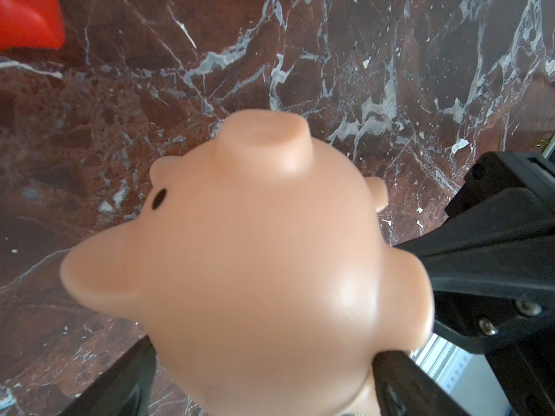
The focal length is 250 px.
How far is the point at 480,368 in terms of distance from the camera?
420 millimetres

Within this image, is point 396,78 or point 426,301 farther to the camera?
point 396,78

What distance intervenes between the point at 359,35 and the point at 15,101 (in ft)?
0.646

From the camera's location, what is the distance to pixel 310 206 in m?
0.071

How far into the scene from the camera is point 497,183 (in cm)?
12.9

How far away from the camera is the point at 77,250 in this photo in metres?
0.078

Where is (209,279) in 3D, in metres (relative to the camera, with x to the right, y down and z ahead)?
(-0.017, 0.017, 0.063)

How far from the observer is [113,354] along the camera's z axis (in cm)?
14.4

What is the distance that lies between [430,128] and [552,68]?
8.61 inches

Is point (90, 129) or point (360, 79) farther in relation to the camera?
point (360, 79)

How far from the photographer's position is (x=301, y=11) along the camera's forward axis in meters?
0.153

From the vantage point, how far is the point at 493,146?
29.3 centimetres

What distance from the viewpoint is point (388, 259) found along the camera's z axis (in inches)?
3.24

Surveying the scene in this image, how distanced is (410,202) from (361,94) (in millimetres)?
112

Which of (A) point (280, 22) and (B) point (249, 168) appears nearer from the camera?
(B) point (249, 168)

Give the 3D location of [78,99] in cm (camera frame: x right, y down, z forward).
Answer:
(-9.2, -4.7, 11.1)

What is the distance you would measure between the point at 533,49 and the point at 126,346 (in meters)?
0.457

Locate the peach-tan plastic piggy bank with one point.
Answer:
[255,256]
